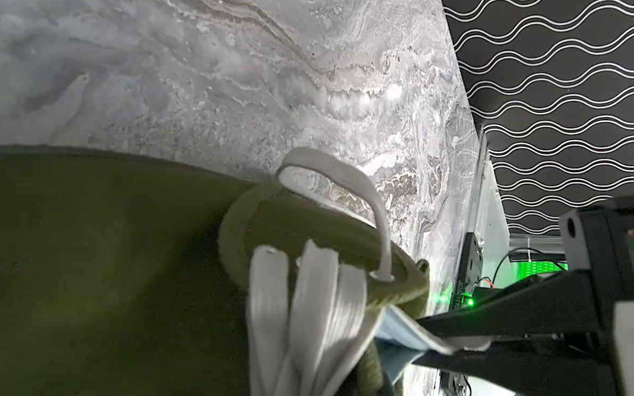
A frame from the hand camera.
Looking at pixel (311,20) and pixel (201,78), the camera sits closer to pixel (201,78).
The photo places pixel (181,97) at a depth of 0.154 meters.
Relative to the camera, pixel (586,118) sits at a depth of 0.486 meters.
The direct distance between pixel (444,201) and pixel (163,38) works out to 0.328 meters.
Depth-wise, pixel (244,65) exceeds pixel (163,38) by 0.029 meters.
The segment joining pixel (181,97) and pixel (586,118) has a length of 0.571 meters.
